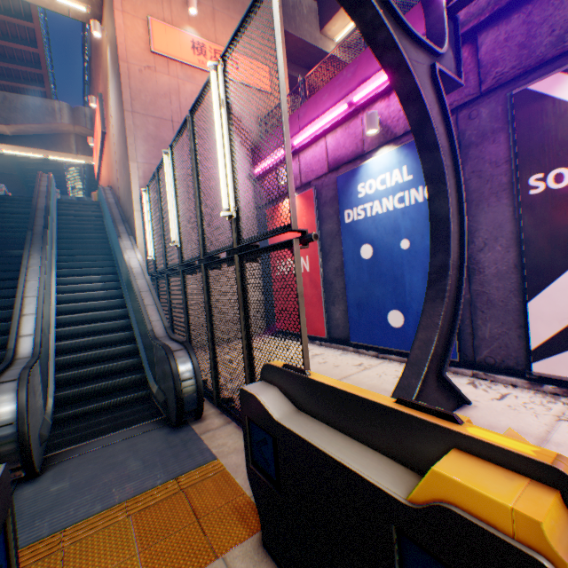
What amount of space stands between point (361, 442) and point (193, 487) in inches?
89.6

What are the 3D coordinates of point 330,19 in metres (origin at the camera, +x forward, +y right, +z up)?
(13.23, 2.17, 12.34)

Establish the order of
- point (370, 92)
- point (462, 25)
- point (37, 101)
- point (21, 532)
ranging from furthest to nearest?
1. point (37, 101)
2. point (370, 92)
3. point (462, 25)
4. point (21, 532)

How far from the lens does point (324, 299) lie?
815 cm

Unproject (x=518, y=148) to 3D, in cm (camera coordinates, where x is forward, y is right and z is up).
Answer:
(431, 356, 206)

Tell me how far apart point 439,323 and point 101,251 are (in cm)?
981

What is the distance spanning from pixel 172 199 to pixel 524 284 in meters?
6.36

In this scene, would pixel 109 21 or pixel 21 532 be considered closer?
pixel 21 532

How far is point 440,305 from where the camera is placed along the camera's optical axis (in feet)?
12.6

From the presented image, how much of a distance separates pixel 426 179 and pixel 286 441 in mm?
4015

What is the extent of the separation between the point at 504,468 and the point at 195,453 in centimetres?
345

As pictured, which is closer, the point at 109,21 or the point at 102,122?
the point at 109,21

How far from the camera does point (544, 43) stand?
4.06 meters

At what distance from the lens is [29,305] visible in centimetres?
518

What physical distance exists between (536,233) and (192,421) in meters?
5.92

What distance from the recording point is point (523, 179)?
169 inches

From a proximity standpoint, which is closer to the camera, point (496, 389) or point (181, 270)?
point (496, 389)

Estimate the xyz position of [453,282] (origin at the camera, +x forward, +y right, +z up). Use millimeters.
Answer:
(4148, 2483, 19)

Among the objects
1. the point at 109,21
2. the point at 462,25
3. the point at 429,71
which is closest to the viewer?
the point at 429,71

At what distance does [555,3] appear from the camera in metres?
3.95

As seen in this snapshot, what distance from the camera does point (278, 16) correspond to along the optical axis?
2619mm

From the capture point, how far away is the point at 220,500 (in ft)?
8.90

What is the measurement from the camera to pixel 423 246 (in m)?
5.62
